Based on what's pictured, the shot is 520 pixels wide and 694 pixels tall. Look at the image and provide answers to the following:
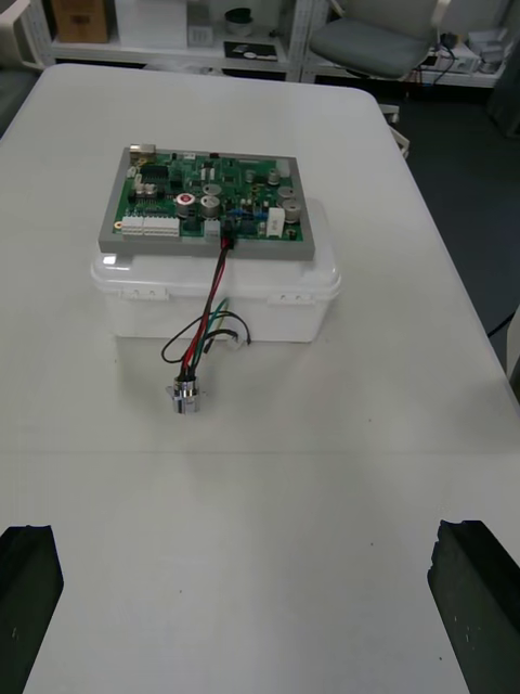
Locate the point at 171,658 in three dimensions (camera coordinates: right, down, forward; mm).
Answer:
(-65, 240, 321)

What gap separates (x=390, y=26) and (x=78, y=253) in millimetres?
2144

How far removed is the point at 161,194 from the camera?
16.58 inches

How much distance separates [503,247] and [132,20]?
7.298 feet

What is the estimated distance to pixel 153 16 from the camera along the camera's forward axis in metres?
2.245

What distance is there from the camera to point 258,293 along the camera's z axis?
1.397ft

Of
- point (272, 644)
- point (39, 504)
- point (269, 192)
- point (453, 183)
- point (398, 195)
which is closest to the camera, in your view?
point (272, 644)

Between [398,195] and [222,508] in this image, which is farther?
[398,195]

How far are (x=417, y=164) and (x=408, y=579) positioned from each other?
2309 mm

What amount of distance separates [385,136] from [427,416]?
67.4 centimetres

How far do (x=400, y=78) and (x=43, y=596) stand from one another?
7.694 feet

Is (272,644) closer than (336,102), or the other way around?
(272,644)

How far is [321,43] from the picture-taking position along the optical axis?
6.281 feet

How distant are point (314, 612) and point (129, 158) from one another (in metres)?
0.471

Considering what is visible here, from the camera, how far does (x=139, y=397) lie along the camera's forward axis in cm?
45.4

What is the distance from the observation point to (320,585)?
363mm

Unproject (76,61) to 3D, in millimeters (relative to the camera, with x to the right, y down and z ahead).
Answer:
(-1022, -1616, 2387)

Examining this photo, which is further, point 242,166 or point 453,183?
point 453,183

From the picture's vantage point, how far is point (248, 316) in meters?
0.463

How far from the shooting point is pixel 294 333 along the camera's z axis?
1.623 feet

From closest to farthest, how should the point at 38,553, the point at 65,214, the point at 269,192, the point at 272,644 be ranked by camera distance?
the point at 38,553 → the point at 272,644 → the point at 269,192 → the point at 65,214

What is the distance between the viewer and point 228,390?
1.542 feet

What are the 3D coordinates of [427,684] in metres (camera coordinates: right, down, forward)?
(0.133, 0.265, 0.327)
